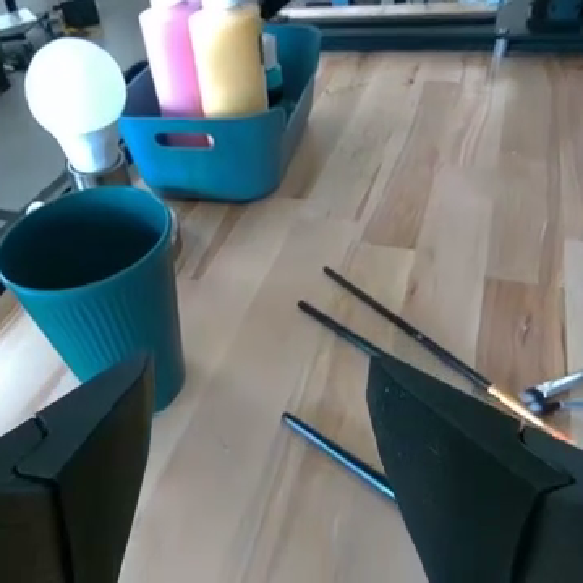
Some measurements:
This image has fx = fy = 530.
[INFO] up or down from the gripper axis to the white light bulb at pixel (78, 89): up
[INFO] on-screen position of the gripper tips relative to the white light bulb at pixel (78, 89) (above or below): below
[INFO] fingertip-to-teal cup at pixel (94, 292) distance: 121 mm
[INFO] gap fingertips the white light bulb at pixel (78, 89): 248 mm
